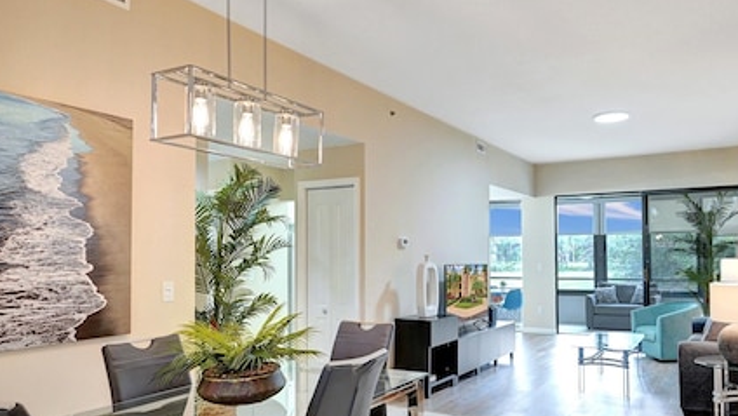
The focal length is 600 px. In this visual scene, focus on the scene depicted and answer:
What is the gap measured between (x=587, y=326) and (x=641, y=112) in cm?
472

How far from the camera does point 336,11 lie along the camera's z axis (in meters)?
3.98

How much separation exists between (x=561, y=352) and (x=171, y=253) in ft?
20.0

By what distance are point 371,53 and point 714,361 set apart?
11.5ft

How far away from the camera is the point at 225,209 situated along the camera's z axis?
15.7ft

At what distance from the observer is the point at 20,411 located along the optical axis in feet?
5.27

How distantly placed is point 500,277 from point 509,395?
681 centimetres

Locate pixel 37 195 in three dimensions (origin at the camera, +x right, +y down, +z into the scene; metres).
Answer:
(-1.58, -0.06, 2.99)

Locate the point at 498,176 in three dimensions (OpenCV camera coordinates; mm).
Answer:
(1868, -447, 8584)

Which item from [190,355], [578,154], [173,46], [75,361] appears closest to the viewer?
[190,355]

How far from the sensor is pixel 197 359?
242 centimetres

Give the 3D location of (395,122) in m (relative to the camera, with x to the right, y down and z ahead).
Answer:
(0.28, -0.85, 6.10)

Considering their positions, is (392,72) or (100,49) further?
(392,72)

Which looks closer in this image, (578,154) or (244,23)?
(244,23)

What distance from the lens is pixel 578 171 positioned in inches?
381

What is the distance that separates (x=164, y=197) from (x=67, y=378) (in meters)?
1.13

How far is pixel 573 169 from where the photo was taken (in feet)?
31.9

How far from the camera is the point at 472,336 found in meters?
6.58

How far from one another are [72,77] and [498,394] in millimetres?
4496

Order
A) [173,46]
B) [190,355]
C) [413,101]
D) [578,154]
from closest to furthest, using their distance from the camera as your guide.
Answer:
[190,355] → [173,46] → [413,101] → [578,154]

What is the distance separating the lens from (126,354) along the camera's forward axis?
280 cm

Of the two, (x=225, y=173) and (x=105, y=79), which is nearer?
(x=105, y=79)

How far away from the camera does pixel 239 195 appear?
4.82 metres
